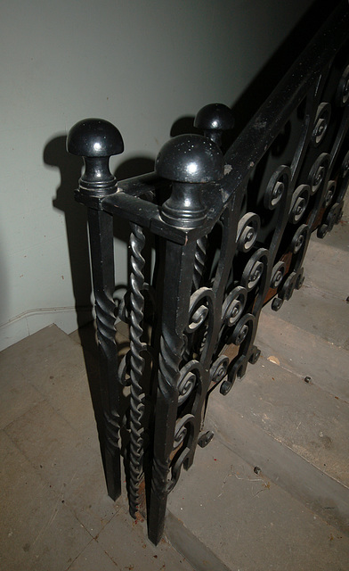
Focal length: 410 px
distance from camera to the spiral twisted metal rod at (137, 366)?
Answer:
105.6 cm.
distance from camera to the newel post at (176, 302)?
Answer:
81.5 cm.
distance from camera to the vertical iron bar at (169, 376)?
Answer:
93.1 cm.
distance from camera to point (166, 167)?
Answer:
70.1 cm.
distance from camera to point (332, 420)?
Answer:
133.9 cm.
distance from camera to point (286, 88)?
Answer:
90.2 cm.
